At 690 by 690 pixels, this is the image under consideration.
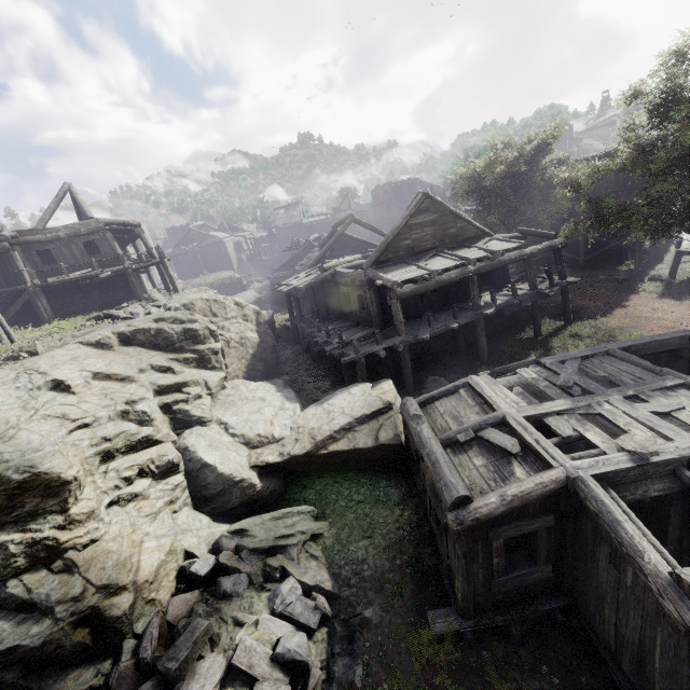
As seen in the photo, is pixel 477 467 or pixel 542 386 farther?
pixel 542 386

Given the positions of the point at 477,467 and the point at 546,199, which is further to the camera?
the point at 546,199

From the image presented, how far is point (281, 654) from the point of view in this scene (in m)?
6.77

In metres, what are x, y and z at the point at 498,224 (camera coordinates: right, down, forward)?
(13.60, -10.64, 30.53)

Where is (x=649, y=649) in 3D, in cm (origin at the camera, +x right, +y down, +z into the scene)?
(470, 470, 532)

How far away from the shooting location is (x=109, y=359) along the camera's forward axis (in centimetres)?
1165

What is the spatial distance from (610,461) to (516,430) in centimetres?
180

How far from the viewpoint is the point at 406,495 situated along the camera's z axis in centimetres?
1098

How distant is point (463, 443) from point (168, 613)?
772 centimetres

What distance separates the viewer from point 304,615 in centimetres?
762

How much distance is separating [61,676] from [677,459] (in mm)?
12543

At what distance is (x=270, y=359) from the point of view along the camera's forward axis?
2112cm

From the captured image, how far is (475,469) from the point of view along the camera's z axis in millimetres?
7738

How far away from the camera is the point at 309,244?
121ft

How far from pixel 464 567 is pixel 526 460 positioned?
2540mm

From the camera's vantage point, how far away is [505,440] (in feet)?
25.9

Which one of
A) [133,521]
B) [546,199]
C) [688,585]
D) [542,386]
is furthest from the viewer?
[546,199]

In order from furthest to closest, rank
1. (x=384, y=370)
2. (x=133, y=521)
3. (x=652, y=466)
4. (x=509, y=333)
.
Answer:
(x=509, y=333)
(x=384, y=370)
(x=133, y=521)
(x=652, y=466)

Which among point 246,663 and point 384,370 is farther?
point 384,370

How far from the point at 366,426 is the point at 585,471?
22.1 ft

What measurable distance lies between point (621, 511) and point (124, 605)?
389 inches

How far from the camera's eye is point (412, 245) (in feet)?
60.4

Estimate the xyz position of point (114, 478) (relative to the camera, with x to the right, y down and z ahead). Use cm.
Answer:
(-600, 347, 900)
